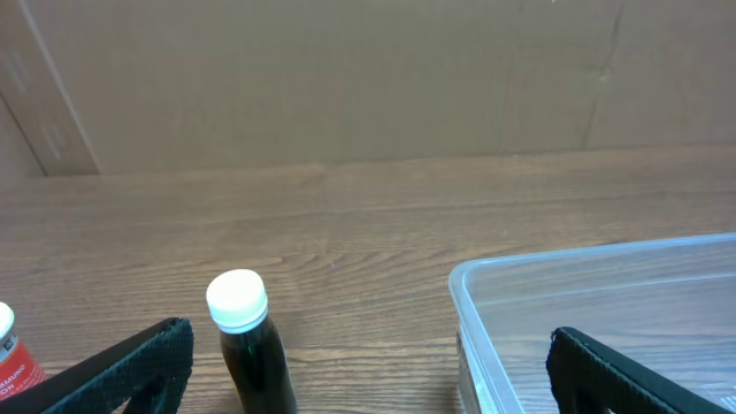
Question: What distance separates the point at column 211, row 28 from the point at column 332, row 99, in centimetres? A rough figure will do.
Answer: 19cm

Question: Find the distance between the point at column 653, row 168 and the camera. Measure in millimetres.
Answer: 551mm

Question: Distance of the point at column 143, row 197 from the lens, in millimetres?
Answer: 539mm

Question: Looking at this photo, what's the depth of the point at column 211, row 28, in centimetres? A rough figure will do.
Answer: 50cm

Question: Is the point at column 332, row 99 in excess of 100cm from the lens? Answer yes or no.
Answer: No

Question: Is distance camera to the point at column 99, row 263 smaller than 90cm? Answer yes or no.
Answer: Yes

